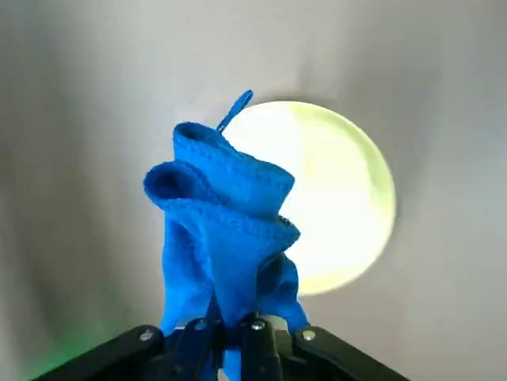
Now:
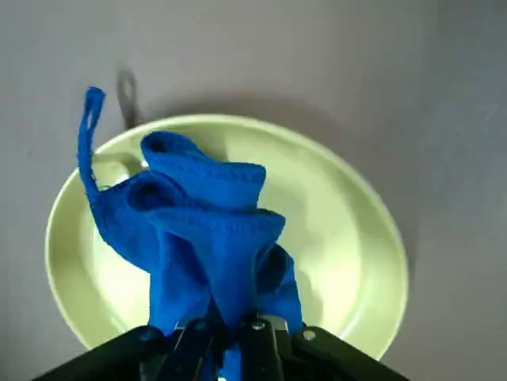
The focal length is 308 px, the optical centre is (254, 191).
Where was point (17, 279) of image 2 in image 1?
hidden
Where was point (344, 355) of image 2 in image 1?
on the gripper
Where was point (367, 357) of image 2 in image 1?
on the gripper
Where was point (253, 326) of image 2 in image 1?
on the gripper
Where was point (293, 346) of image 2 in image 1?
on the gripper
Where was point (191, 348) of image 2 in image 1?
on the gripper
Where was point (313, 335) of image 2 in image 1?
on the gripper
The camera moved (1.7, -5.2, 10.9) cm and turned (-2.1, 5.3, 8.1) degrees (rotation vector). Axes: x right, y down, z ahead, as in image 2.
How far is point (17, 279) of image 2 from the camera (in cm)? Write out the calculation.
Match in image 1: hidden, so can't triangulate
Estimated depth ≈ 19.7 cm
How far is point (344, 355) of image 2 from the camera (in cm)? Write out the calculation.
Match in image 1: it moves with the camera, so can't triangulate
Estimated depth ≈ 9.2 cm
